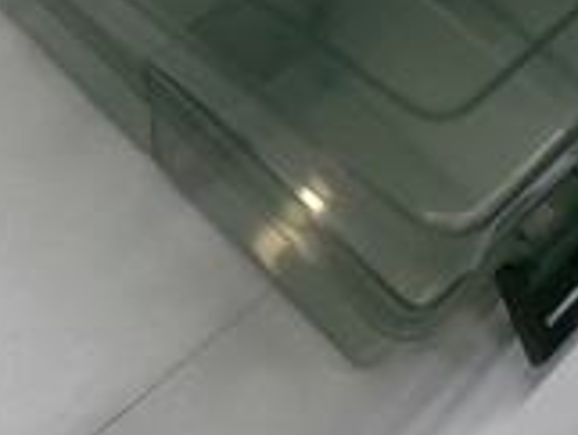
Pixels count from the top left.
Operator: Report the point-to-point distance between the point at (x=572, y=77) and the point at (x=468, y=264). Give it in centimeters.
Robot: 4.5
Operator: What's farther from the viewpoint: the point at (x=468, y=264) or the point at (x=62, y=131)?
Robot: point at (x=62, y=131)
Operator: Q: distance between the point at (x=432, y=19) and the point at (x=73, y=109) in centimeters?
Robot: 8.3
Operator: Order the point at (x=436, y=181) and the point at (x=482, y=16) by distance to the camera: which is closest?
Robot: point at (x=436, y=181)
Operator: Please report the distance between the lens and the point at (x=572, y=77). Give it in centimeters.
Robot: 14.3
